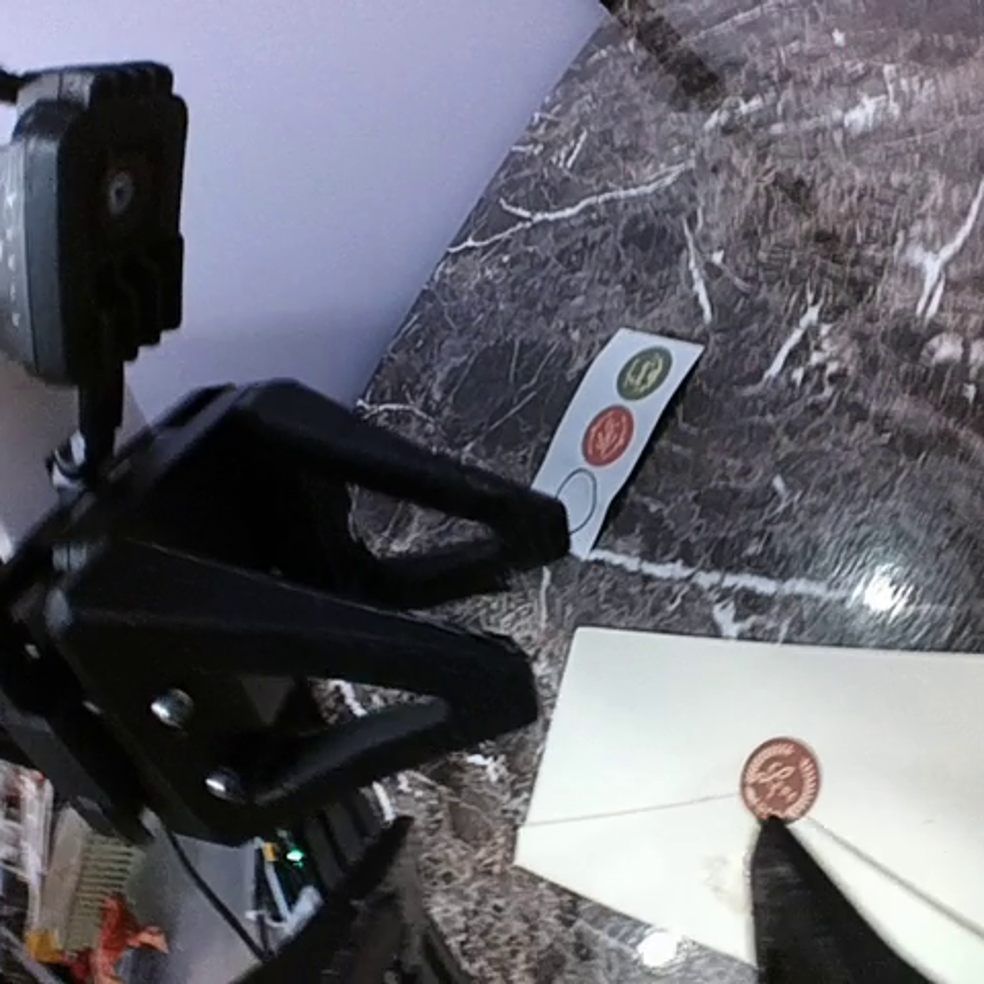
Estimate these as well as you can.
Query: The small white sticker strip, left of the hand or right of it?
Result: right
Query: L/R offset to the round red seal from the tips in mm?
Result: right: 64
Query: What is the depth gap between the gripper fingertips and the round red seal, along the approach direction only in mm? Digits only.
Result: 91
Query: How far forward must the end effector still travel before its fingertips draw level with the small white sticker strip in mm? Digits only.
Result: 258
